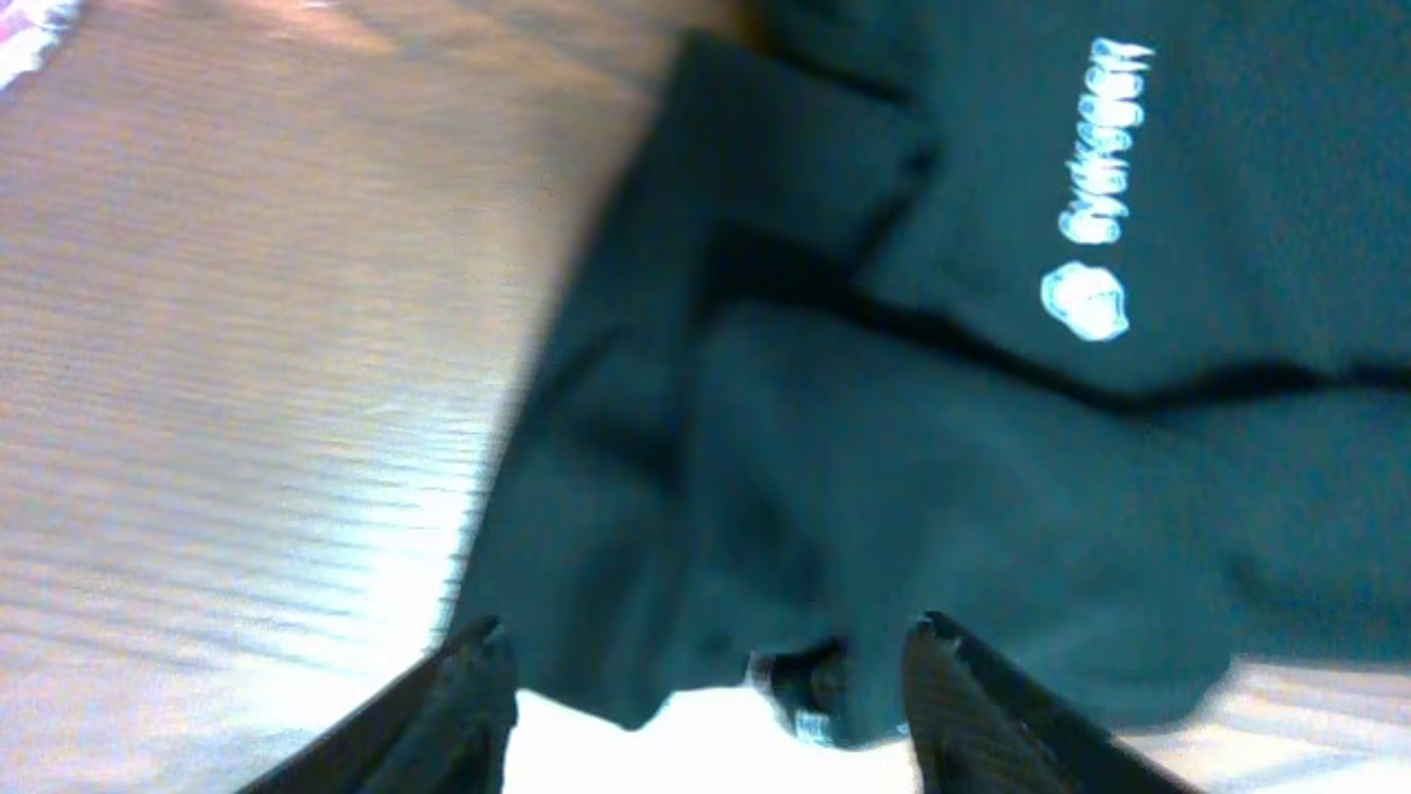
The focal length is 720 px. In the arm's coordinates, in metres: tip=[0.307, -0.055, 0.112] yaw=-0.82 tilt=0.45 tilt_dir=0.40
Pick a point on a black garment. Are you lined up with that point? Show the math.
Black garment: pixel (830, 448)
Spot straight below the gripper: (644, 499)
Gap right in the picture ≈ 0.052 m
Gap up in the picture ≈ 0.016 m
Picture right, in the arm's axes = (cos(yaw), sin(yaw)) = (cos(-0.82), sin(-0.82)) = (0.682, -0.731)
Picture up, in the arm's axes = (-sin(yaw), cos(yaw)) = (0.731, 0.682)
Move = gap right × picture right + gap up × picture up = 0.052 × (0.682, -0.731) + 0.016 × (0.731, 0.682) = (0.047, -0.027) m
Goal = tip + move = (0.307, -0.055) + (0.047, -0.027) = (0.354, -0.082) m
Distance to move = √(0.047² + (-0.027)²) = 0.054 m
Lined up (within 0.02 m)? 0.054 ≥ 0.02, so no
